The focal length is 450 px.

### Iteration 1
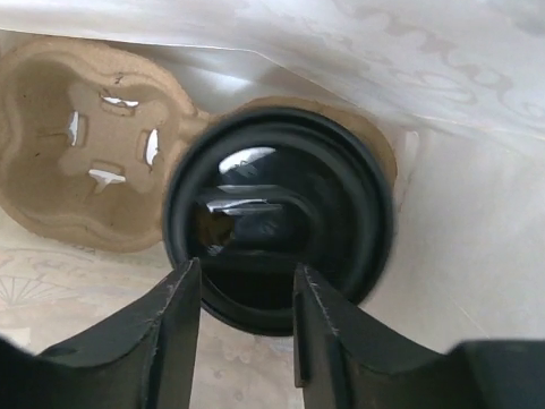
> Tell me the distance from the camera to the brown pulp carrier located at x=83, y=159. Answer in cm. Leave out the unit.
26.5

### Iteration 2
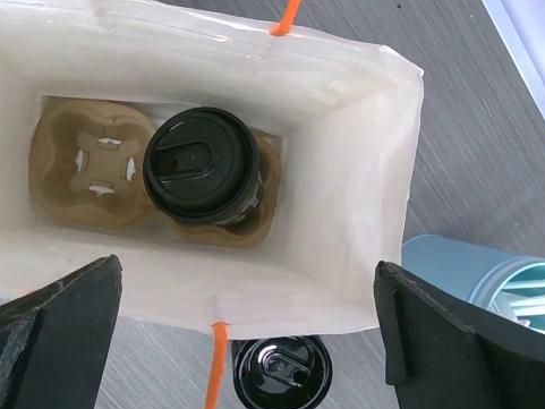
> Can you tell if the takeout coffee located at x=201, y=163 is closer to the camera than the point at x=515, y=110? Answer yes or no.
Yes.
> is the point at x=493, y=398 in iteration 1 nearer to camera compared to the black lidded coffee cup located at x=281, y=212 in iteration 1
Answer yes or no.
Yes.
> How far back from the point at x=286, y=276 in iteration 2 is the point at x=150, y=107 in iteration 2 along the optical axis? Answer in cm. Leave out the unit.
10.9
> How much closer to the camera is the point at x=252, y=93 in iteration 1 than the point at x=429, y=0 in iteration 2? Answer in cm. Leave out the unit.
22.6
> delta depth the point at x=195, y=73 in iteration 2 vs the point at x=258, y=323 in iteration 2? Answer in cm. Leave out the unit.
8.6
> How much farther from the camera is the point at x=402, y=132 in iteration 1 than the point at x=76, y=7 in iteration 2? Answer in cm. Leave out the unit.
8.7
